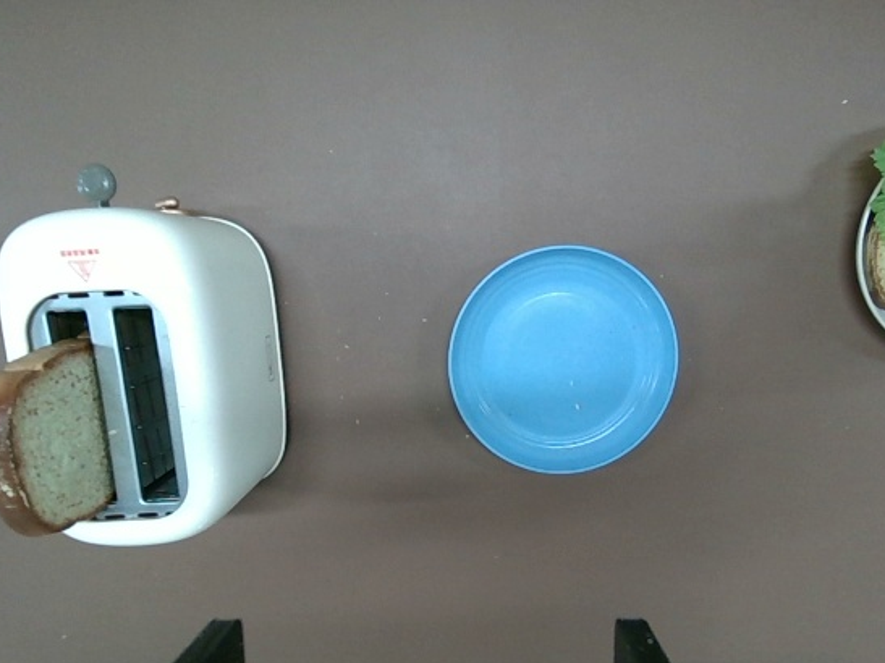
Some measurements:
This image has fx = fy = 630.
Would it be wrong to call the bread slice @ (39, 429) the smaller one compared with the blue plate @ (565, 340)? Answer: No.
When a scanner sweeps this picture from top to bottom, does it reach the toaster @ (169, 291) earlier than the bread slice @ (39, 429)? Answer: Yes.
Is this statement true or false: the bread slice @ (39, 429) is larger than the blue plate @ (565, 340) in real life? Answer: False.
